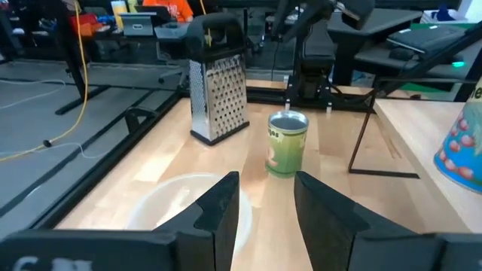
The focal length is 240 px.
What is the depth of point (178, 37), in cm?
177.4
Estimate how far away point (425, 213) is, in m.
0.36
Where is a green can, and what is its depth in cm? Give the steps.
Pixel: (288, 121)
Opposite edges: (285, 177), (289, 111)
Span in the image = √((289 − 285)² + (177 − 111)²) = 66 px
True span ≈ 11.7 cm
Distance from the camera = focal length × true span ÷ span in the image = 240 × 11.7 ÷ 66 = 42.5 cm
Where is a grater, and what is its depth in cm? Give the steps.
Pixel: (216, 70)
Opposite edges: (215, 47), (220, 140)
Span in the image = √((220 − 215)² + (140 − 47)²) = 93 px
True span ≈ 19.1 cm
Distance from the camera = focal length × true span ÷ span in the image = 240 × 19.1 ÷ 93 = 49.3 cm
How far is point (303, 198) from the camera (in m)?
0.09
